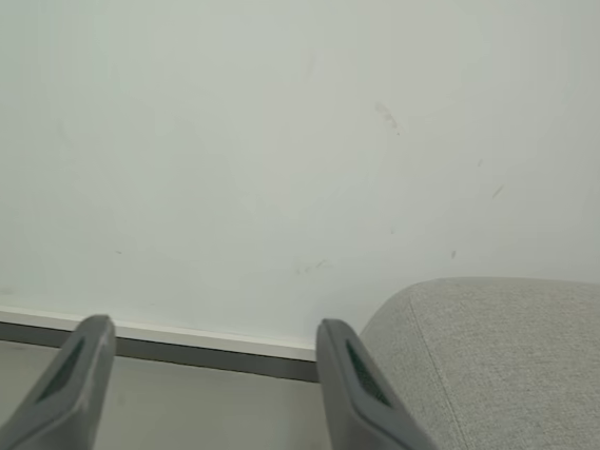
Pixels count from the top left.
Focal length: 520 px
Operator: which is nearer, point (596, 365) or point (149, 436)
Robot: Going with point (596, 365).
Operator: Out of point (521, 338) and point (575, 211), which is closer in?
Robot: Point (521, 338), I think.
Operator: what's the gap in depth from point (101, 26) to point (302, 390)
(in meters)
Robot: Point (302, 390) is 0.180 meters farther back.
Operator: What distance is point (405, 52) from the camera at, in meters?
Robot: Looks like 0.663 meters.
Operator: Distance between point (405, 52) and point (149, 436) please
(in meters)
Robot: Somewhere around 0.600 meters.
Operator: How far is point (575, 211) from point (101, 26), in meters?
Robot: ~0.651 meters
